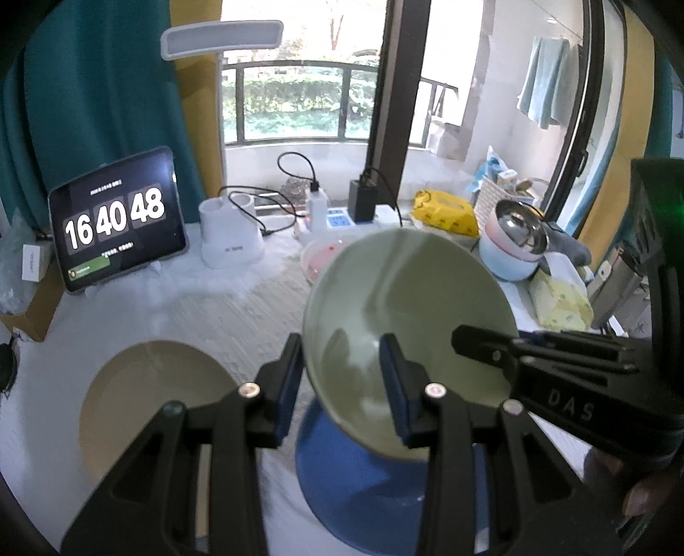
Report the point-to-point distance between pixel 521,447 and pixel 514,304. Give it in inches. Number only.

15.1

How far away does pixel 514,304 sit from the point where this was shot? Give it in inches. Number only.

14.0

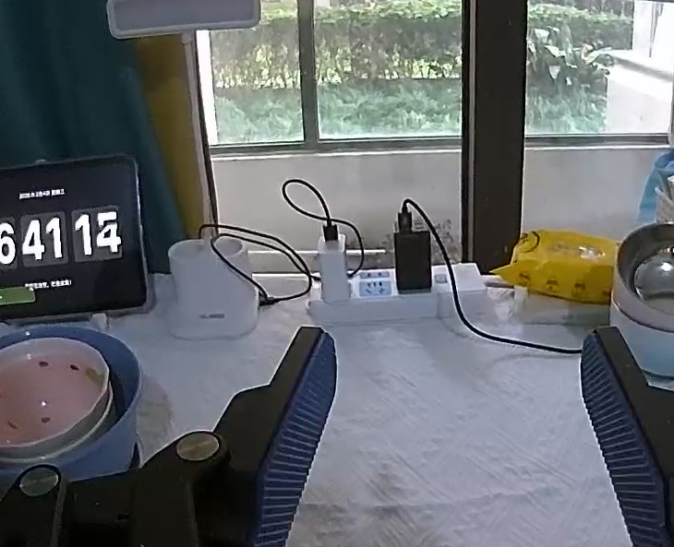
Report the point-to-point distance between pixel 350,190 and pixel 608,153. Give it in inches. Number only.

40.3

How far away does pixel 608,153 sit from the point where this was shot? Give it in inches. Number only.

78.6

